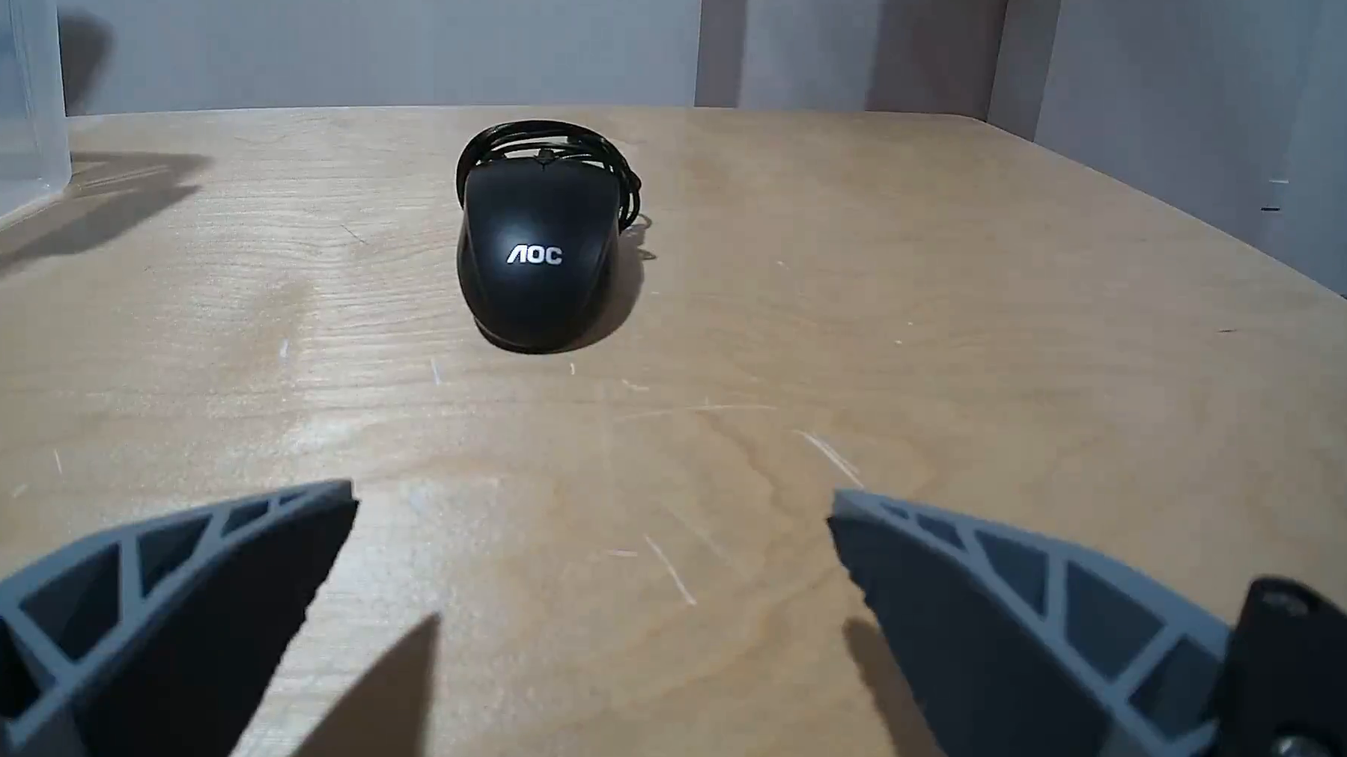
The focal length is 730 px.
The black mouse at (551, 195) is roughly 5.5 centimeters across.
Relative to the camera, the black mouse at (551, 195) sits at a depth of 25.0 centimeters.
